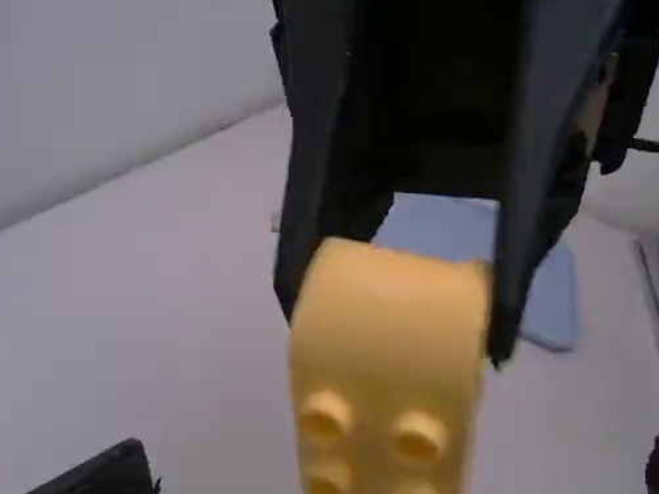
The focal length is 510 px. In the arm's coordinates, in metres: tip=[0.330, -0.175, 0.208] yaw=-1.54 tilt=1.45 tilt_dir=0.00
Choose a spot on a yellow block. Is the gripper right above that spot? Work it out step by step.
Yellow block: at (386, 355)
Going straight down, the gripper lands at: (402, 465)
Offset right in the image ≈ -0.009 m
Offset up in the image ≈ -0.002 m
Image right, in the arm's axes = (cos(yaw), sin(yaw)) = (cos(-1.54), sin(-1.54)) = (0.031, -1.000)
Image up, in the arm's axes = (-sin(yaw), cos(yaw)) = (1.000, 0.031)
Move = offset right * image right + offset up * image up = -0.009 * (0.031, -1.000) + (-0.002) * (1.000, 0.031) = (-0.002, 0.009) m
New position = tip + move = (0.330, -0.175) + (-0.002, 0.009) = (0.328, -0.166) m
Length of the move = sqrt((-0.002)^2 + 0.009^2) = 0.009 m
Lined up (within 0.02 m)? 0.009 < 0.02, so yes
